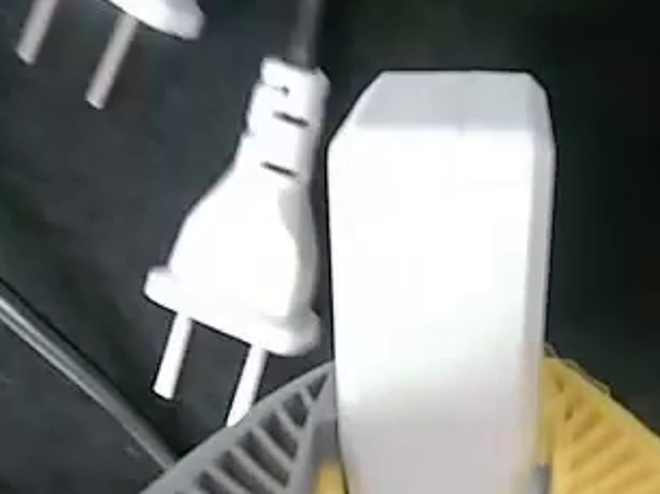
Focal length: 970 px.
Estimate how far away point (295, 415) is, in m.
0.118
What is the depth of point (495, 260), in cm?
9.8
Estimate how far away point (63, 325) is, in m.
0.168
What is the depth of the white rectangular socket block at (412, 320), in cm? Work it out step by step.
Actual size ≈ 2.2 cm
Opposite edges: (334, 320), (542, 320)
Apparent size = 542 - 334 = 208 px
Distance from the camera = focal length * actual size / apparent size = 970 * 2.2 / 208 = 10.3 cm
